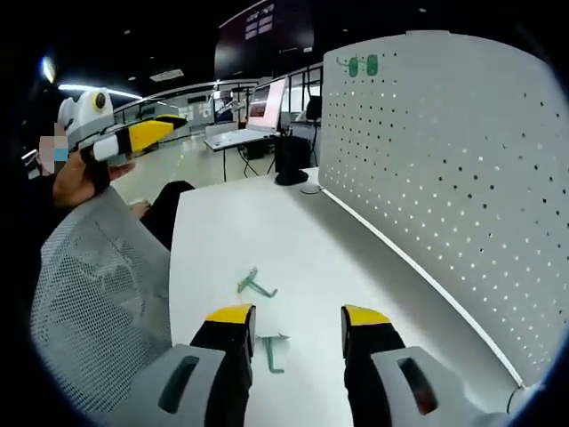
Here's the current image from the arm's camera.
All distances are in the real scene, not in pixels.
Q: From pixel (x=402, y=164), how far is pixel (x=301, y=368)?
A: 306 mm
Q: Which is nearer to us in this shot, pixel (x=136, y=194) or the table @ (x=231, y=231)?
A: The table @ (x=231, y=231)
Q: Please compute the straight-line distance between the pegboard @ (x=444, y=179) and pixel (x=136, y=190).
A: 3916 mm
Q: which one closer to camera, pixel (x=271, y=203) or pixel (x=215, y=284)?
A: Pixel (x=215, y=284)
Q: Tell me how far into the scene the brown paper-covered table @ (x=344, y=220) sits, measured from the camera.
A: No brown paper-covered table in view
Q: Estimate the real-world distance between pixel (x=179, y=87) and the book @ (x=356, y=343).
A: No book visible
